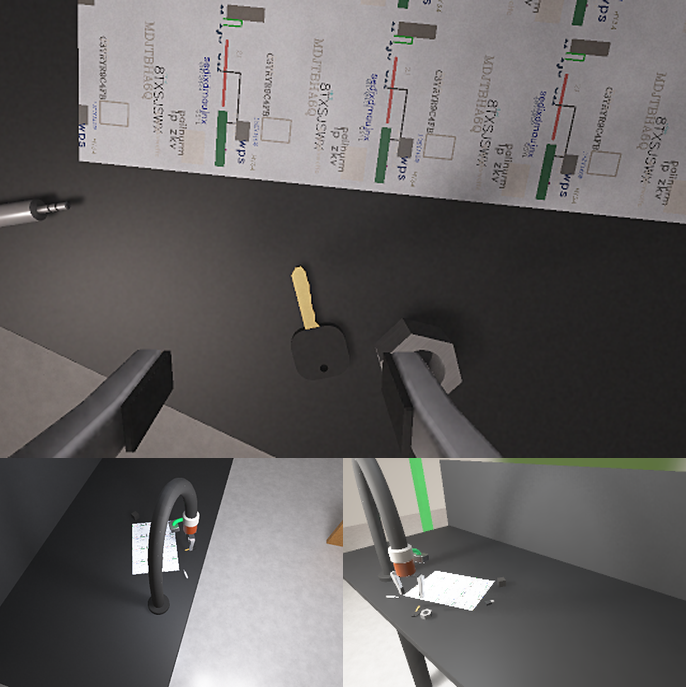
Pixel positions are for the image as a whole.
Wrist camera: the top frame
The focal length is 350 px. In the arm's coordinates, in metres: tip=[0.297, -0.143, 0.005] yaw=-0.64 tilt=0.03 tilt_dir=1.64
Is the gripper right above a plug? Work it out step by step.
Plug: at (11, 214)
Where the gripper would land: (291, 299)
Gap right in the picture ≈ -0.122 m
Gap up in the picture ≈ 0.041 m
Picture right, in the arm's axes = (cos(yaw), sin(yaw)) = (cos(-0.64), sin(-0.64)) = (0.802, -0.597)
Picture up, in the arm's axes = (-sin(yaw), cos(yaw)) = (0.597, 0.802)
Move = gap right × picture right + gap up × picture up = -0.122 × (0.802, -0.597) + 0.041 × (0.597, 0.802) = (-0.073, 0.106) m
Goal = tip + move = (0.297, -0.143) + (-0.073, 0.106) = (0.224, -0.037) m
Distance to move = √((-0.073)² + 0.106²) = 0.129 m
Lined up (within 0.02 m)? 0.129 ≥ 0.02, so no
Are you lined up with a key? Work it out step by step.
Key: at (316, 338)
Where the gripper would land: (291, 299)
Gap right in the picture ≈ 0.012 m
Gap up in the picture ≈ -0.018 m
Picture right, in the arm's axes = (cos(yaw), sin(yaw)) = (cos(-0.64), sin(-0.64)) = (0.802, -0.597)
Picture up, in the arm's axes = (-sin(yaw), cos(yaw)) = (0.597, 0.802)
Move = gap right × picture right + gap up × picture up = 0.012 × (0.802, -0.597) + (-0.018) × (0.597, 0.802) = (-0.001, -0.022) m
Goal = tip + move = (0.297, -0.143) + (-0.001, -0.022) = (0.296, -0.165) m
Distance to move = √((-0.001)² + (-0.022)²) = 0.022 m
Lined up (within 0.02 m)? 0.022 ≥ 0.02, so no
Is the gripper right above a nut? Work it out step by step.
Nut: at (429, 340)
Where the gripper would land: (291, 299)
Gap right in the picture ≈ 0.061 m
Gap up in the picture ≈ -0.011 m
Picture right, in the arm's axes = (cos(yaw), sin(yaw)) = (cos(-0.64), sin(-0.64)) = (0.802, -0.597)
Picture up, in the arm's axes = (-sin(yaw), cos(yaw)) = (0.597, 0.802)
Move = gap right × picture right + gap up × picture up = 0.061 × (0.802, -0.597) + (-0.011) × (0.597, 0.802) = (0.042, -0.045) m
Goal = tip + move = (0.297, -0.143) + (0.042, -0.045) = (0.339, -0.188) m
Distance to move = √(0.042² + (-0.045)²) = 0.062 m
Lined up (within 0.02 m)? 0.062 ≥ 0.02, so no
